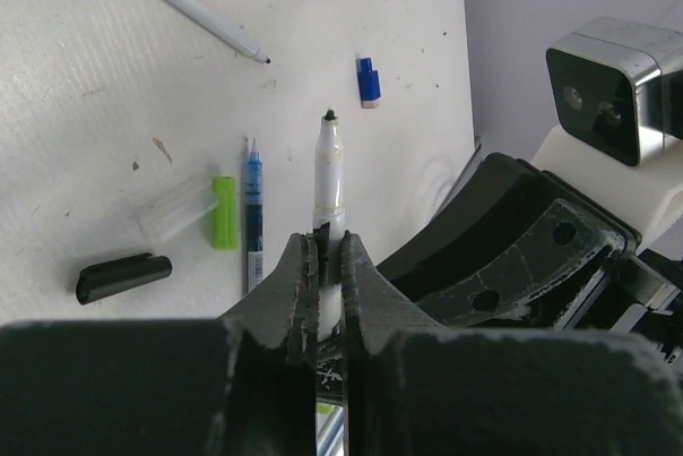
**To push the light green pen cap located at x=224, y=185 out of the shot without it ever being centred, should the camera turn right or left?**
right

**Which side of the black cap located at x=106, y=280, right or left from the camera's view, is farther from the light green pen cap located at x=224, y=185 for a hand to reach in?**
left

